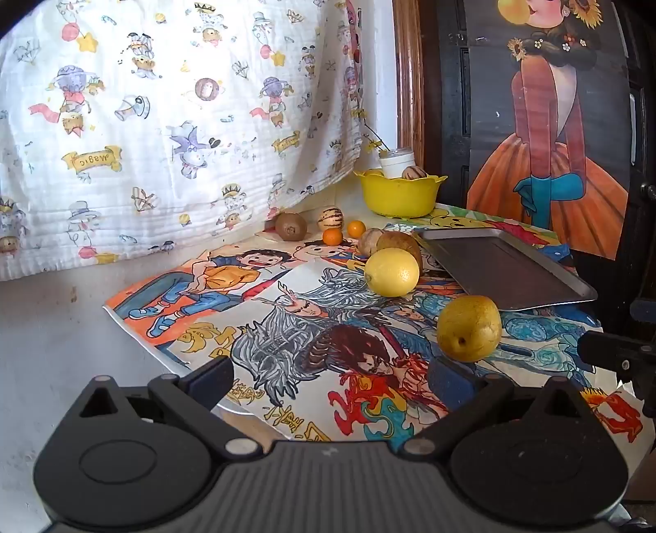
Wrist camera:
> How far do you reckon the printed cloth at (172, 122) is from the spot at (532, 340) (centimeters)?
45.6 centimeters
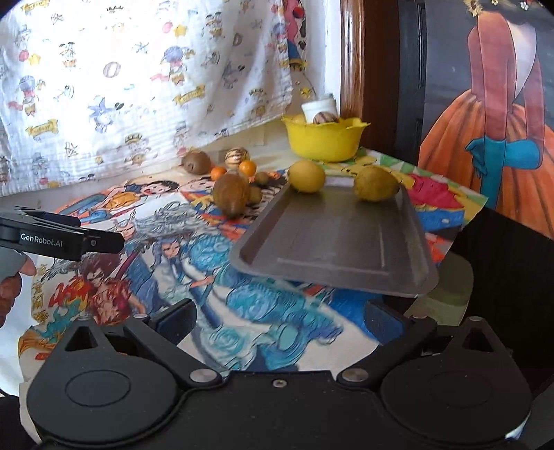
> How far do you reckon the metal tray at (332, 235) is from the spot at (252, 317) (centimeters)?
15.3 centimeters
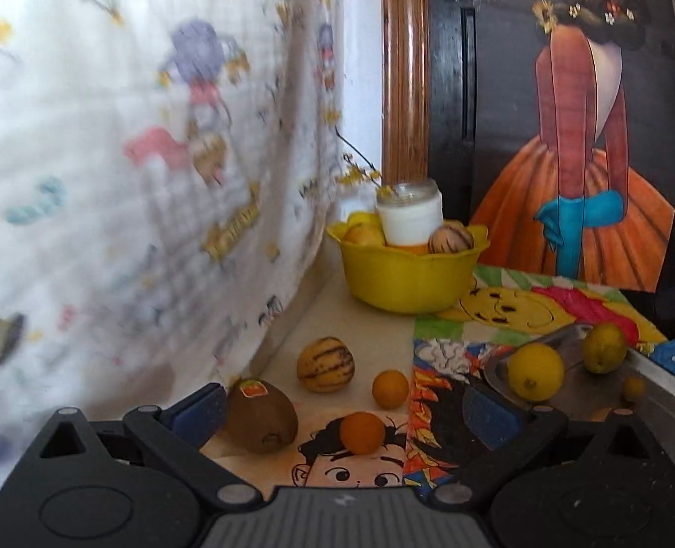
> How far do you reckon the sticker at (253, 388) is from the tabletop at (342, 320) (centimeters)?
20.8 centimeters
